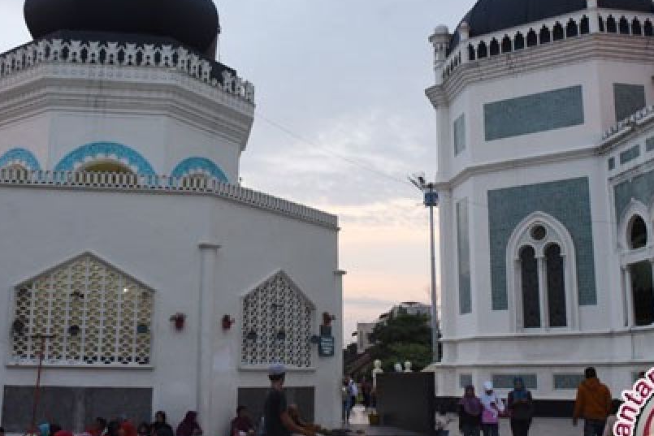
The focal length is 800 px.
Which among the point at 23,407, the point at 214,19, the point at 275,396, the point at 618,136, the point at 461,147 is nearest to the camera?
the point at 275,396

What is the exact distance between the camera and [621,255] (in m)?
22.1

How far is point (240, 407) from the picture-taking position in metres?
12.1

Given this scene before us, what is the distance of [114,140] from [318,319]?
5.34m

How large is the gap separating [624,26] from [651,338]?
9397 mm

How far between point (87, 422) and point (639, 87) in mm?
18601

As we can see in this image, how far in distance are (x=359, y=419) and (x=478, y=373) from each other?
485 centimetres

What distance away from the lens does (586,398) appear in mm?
10203

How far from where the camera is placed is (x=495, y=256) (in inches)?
960

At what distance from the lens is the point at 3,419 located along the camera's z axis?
11855mm

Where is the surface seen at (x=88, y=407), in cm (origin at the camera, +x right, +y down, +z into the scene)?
(-364, 289, 1216)

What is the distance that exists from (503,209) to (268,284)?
40.1 feet

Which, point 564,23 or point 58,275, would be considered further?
point 564,23

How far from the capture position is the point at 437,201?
27.5 metres

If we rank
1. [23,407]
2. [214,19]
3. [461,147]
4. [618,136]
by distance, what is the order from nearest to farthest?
[23,407]
[214,19]
[618,136]
[461,147]

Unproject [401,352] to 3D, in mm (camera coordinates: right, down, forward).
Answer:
(4085, 7380, 43818)

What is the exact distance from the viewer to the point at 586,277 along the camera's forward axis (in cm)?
2287

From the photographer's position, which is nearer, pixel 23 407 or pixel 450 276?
pixel 23 407

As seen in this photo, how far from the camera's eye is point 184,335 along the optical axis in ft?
41.5

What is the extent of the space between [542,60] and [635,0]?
3665 millimetres

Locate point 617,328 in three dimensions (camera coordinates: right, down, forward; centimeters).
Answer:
(796, 302, 2202)

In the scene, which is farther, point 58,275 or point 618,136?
point 618,136

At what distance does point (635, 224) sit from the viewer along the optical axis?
22758mm
